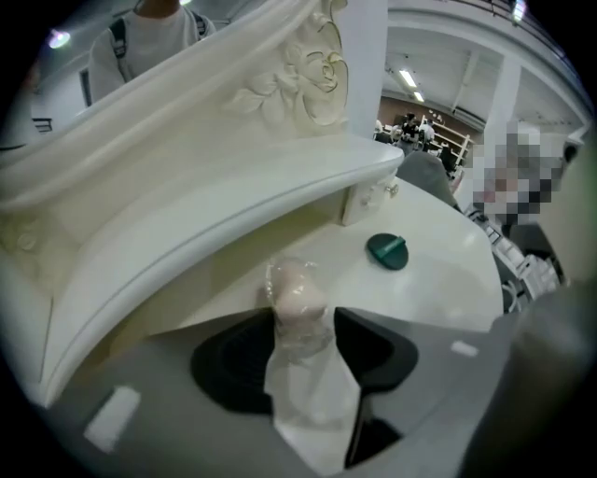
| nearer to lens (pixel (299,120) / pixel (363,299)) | Pixel (363,299). |
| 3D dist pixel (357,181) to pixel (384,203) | 6.1 inches. |
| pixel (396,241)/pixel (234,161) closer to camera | Pixel (234,161). |
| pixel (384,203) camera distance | 9.3 inches. |
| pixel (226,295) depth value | 5.0 inches. |
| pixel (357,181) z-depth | 4.7 inches. |
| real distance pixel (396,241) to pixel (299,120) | 8.3 inches. |
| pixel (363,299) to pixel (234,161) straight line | 7.5 inches. |
